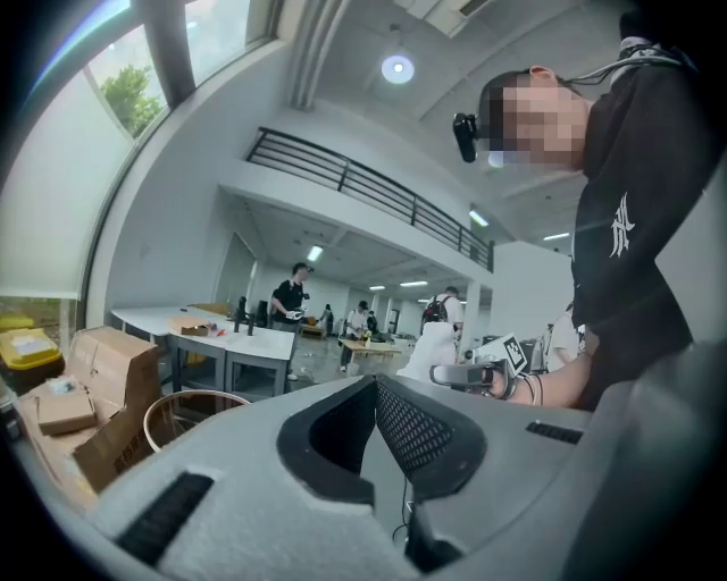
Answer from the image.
### Taking depth into account, what's the distance between pixel <298, 219> and pixel <292, 176>? A rough figure will do. Say it as you would aloud.
One hundred three centimetres.

### Which is the more faraway one, pixel <309, 135> or pixel <262, 161>?
Pixel <309, 135>.

### How far is pixel <292, 176> from me, looking through this camera? A rough figure will do. Say it as you would aloud.
Two hundred four centimetres.

